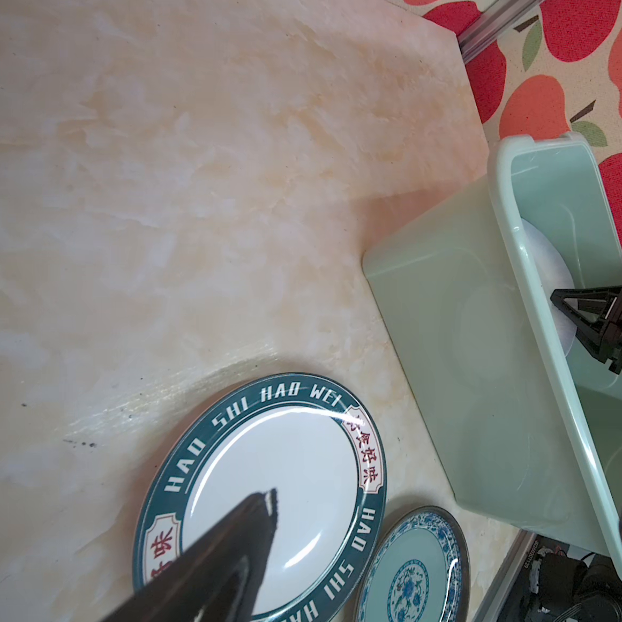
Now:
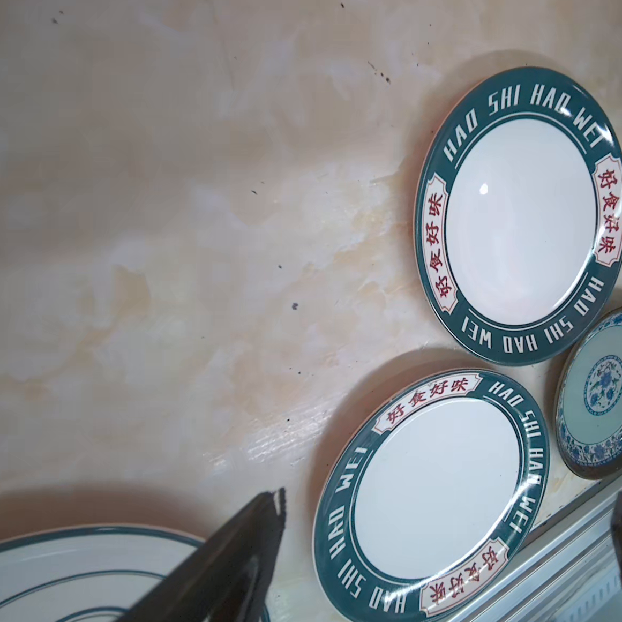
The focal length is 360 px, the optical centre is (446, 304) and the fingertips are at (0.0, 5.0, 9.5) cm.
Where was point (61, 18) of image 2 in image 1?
out of view
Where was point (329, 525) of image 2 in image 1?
out of view
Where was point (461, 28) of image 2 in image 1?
[178, 367]
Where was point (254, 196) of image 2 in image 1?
out of view
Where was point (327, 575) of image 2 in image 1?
out of view
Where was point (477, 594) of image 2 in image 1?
out of view
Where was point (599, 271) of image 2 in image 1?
[368, 500]
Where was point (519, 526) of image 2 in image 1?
out of view
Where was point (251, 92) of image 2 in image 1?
out of view
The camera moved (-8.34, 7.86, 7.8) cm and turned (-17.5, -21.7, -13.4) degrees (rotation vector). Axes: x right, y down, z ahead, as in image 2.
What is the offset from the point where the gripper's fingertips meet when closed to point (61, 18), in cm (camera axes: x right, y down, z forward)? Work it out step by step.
In image 1: out of view, so can't triangulate
Depth ~ 14.0 cm
Right of the camera ~ -15.0 cm
Down from the camera ~ -10.5 cm
From the fingertips = (right, down, depth) - fingertips = (-15.0, -10.5, 14.0) - (0.0, 5.0, 9.5) = (-15.0, -15.5, 4.5) cm
Between the fingers? no
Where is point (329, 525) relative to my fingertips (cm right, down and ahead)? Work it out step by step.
In image 1: out of view, so can't triangulate
Depth ~ 22.0 cm
Right of the camera ~ -7.2 cm
Down from the camera ~ 12.7 cm
From the fingertips = (right, down, depth) - fingertips = (-7.2, 12.7, 22.0) - (0.0, 5.0, 9.5) = (-7.2, 7.7, 12.5) cm
Between the fingers? no
